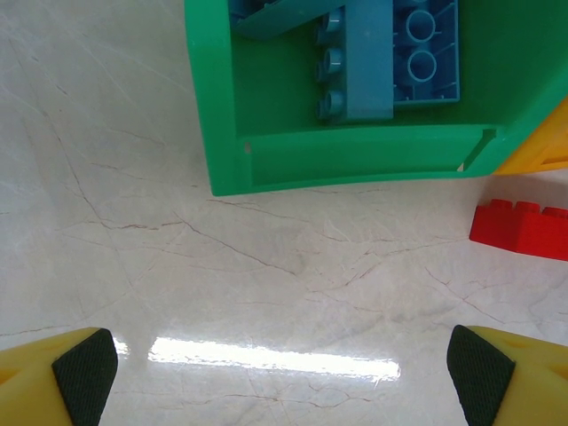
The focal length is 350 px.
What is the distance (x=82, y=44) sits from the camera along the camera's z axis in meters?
0.15

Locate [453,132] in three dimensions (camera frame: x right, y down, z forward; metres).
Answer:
(0.065, -0.030, 0.129)

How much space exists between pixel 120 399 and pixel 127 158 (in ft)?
0.38

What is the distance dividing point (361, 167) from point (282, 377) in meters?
0.12

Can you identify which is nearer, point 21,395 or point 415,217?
point 21,395

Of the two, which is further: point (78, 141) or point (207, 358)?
point (207, 358)

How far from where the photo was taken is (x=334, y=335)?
18.1cm

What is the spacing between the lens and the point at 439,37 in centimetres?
14.6

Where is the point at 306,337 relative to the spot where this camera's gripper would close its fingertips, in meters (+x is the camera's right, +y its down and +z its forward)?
(0.013, 0.028, 0.086)

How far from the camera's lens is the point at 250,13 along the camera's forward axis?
14.0 centimetres

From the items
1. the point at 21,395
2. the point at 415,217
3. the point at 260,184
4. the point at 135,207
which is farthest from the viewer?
the point at 415,217

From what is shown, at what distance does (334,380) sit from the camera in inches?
7.23

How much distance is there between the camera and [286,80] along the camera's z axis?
0.521 ft

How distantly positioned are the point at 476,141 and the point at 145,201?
0.462 ft

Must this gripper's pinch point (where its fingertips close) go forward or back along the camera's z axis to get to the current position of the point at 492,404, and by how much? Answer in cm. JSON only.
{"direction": "back", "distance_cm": 1.7}

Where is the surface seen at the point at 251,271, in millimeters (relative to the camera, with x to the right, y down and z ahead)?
(-13, 28, 170)

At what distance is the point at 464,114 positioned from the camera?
0.14 metres

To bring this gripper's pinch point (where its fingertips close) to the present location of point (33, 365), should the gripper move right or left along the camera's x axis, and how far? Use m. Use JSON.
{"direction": "left", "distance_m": 0.050}

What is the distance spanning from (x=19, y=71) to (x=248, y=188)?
10.9 cm

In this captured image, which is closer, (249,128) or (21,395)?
(21,395)

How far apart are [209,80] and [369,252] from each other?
121mm

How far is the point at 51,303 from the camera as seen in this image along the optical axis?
157 millimetres

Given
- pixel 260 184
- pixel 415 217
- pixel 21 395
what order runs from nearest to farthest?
pixel 21 395 < pixel 260 184 < pixel 415 217

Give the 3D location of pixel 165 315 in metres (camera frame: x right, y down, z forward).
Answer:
(-0.054, 0.048, 0.166)

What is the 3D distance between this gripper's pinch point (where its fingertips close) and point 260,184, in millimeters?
63

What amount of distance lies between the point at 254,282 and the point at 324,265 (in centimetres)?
3.6

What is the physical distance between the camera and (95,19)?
14.6cm
